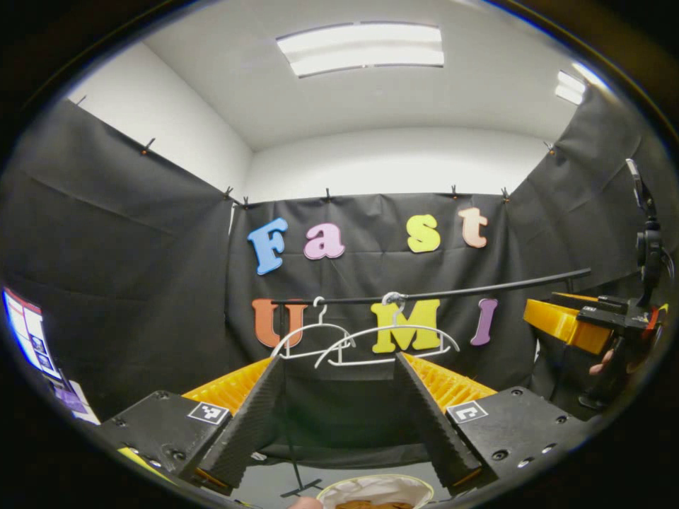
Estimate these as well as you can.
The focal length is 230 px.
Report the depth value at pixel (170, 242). around 78.9 cm
